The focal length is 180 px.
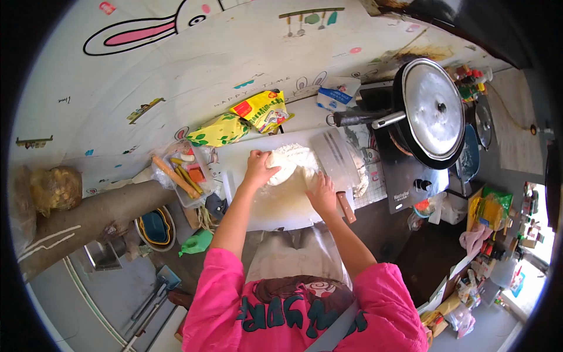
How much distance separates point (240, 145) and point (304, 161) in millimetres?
223

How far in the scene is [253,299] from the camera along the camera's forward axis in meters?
0.276

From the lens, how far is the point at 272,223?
638 millimetres

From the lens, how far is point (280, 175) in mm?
549

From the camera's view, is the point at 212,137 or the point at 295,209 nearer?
the point at 212,137

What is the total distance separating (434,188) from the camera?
51.4cm

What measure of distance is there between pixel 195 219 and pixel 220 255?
0.981 meters

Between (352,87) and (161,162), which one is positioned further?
(161,162)

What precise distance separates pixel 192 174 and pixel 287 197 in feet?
1.151

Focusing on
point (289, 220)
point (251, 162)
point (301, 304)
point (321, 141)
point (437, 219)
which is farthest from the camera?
point (437, 219)

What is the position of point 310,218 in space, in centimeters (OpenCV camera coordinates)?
(9.2, 11.2, 61.6)

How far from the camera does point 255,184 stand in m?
0.454

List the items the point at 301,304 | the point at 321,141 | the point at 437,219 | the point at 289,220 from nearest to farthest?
the point at 301,304
the point at 321,141
the point at 289,220
the point at 437,219

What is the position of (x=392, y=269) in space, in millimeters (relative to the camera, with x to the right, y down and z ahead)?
(239, 184, 317)

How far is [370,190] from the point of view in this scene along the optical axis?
24.09 inches

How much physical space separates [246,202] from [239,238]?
0.291ft

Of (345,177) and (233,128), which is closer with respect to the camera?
(233,128)

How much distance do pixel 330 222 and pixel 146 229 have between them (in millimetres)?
1098

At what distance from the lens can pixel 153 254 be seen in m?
1.398

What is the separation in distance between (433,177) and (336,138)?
0.417 m

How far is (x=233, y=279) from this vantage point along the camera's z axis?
11.28 inches

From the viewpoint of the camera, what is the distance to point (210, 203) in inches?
24.13

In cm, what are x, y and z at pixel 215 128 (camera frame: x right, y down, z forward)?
(-17.7, -15.0, 42.8)
